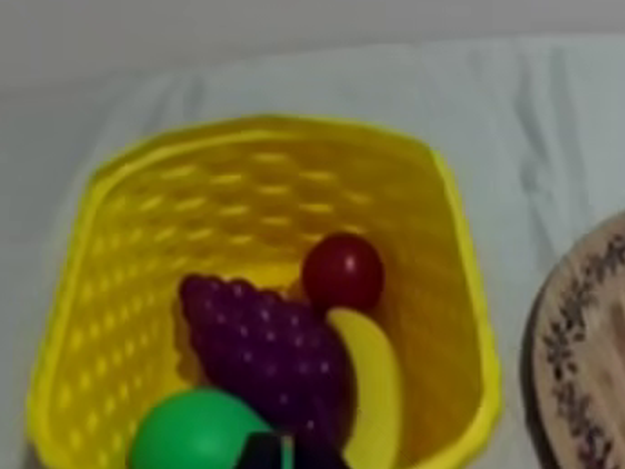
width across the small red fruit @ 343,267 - 5 centimetres
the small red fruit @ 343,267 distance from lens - 39 centimetres
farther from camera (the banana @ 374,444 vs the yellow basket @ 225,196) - The yellow basket
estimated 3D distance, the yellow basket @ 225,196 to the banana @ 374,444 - 17 centimetres
